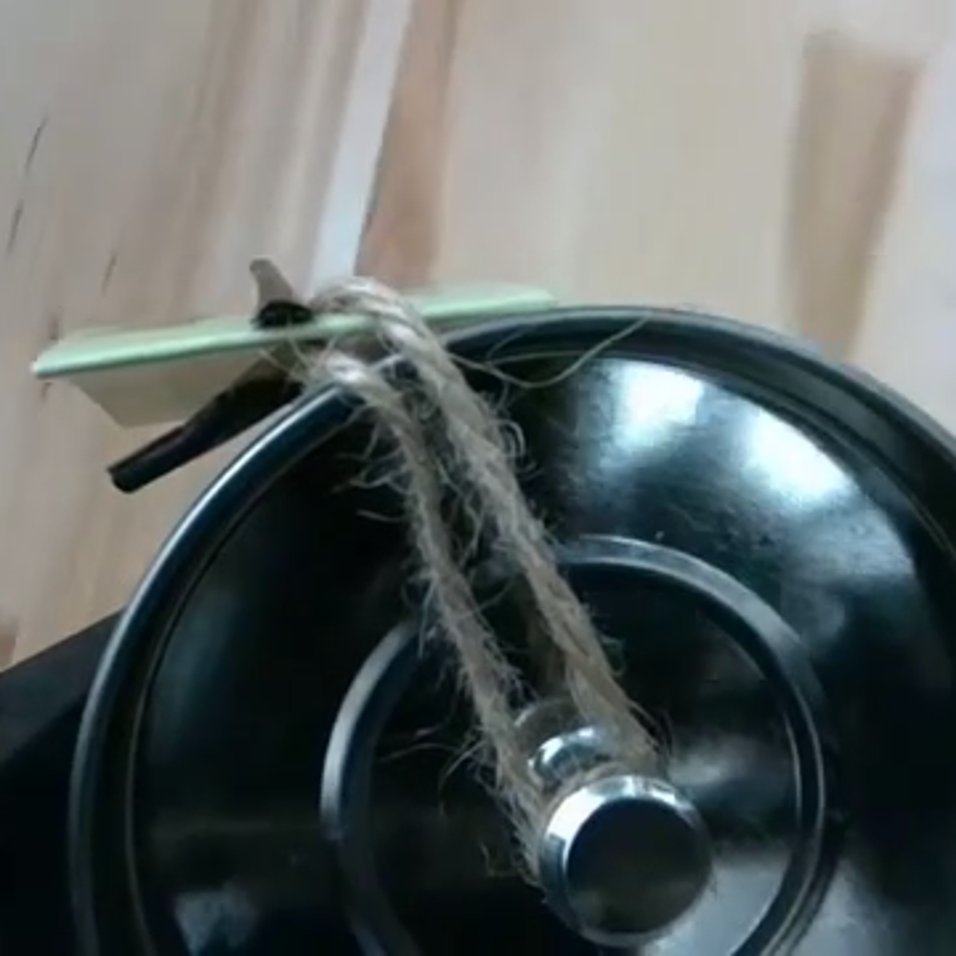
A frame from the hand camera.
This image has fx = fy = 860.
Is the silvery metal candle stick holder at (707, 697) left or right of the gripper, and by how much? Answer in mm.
right 12 millimeters
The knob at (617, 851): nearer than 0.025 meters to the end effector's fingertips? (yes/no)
no
